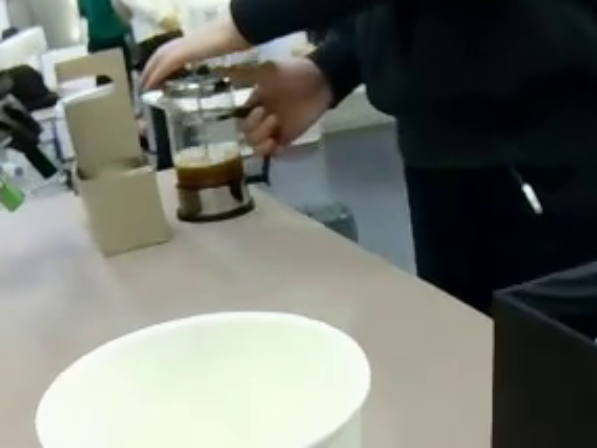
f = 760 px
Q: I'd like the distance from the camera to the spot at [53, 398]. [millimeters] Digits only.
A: 193
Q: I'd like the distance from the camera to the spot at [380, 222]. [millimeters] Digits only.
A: 3542
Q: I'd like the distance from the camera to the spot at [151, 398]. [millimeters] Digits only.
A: 219
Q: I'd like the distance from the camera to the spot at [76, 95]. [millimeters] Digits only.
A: 877
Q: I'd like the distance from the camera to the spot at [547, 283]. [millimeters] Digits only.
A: 298
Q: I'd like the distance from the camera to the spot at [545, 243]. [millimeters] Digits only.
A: 690
